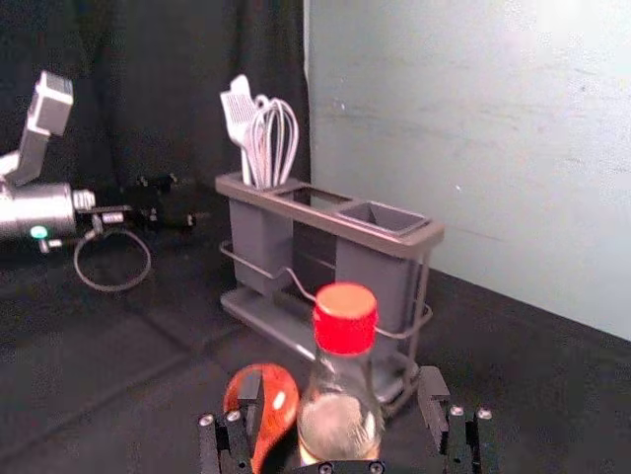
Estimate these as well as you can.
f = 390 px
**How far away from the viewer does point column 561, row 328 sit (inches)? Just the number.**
17.8

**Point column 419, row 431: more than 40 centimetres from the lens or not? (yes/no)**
no

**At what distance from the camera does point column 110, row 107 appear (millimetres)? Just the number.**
806

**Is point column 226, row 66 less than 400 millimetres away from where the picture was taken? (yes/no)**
no

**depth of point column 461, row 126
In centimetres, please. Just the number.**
77.2

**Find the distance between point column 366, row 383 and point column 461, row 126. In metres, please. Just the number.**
0.704

